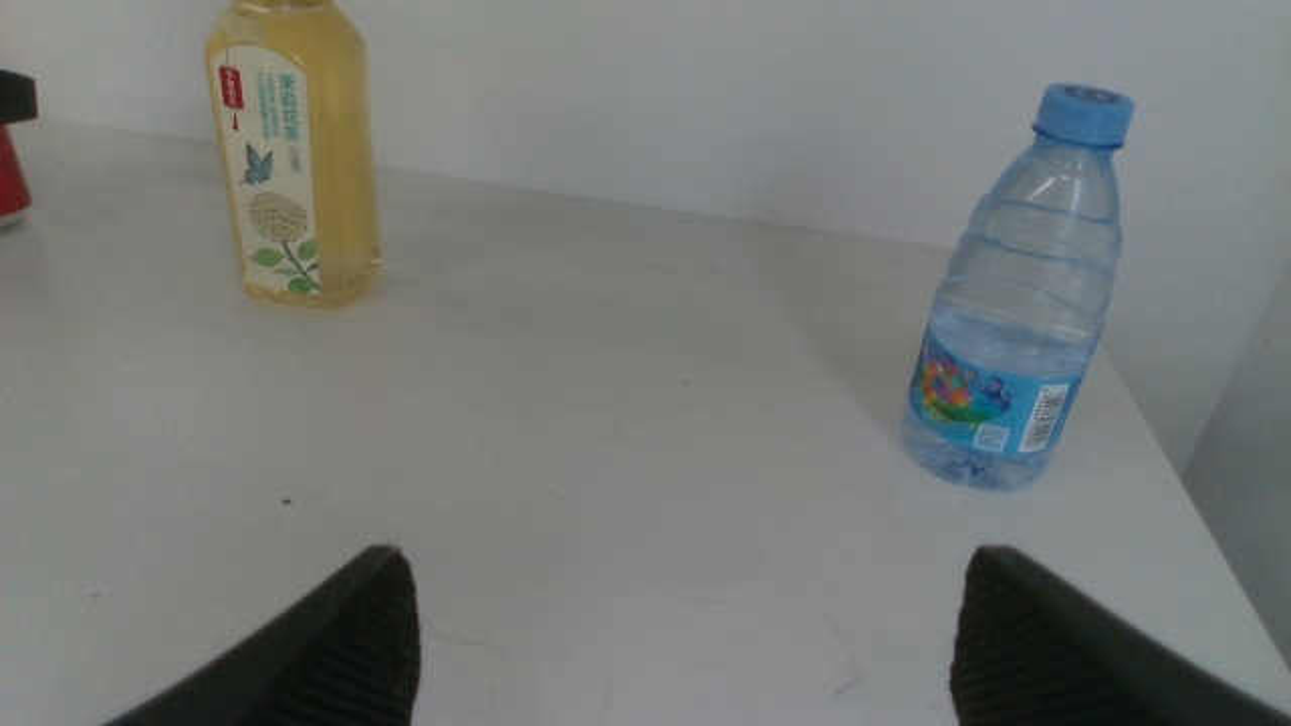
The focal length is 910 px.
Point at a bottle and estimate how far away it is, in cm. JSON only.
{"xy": [1023, 293], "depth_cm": 35.4}
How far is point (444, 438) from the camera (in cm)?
39.5
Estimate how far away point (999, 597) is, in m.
0.105
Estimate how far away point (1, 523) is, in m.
0.326
